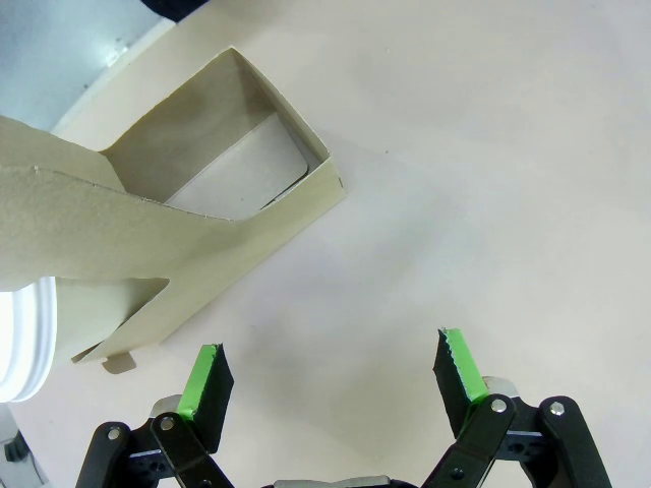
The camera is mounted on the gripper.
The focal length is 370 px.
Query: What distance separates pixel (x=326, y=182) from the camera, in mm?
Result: 198 mm
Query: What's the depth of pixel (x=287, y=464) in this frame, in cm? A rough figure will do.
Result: 23 cm
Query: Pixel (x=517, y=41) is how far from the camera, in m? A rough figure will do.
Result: 0.24 m
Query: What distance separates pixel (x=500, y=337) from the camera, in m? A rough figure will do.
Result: 0.22 m
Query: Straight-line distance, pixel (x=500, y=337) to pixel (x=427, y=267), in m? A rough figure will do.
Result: 0.07 m
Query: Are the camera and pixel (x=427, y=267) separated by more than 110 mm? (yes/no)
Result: Yes
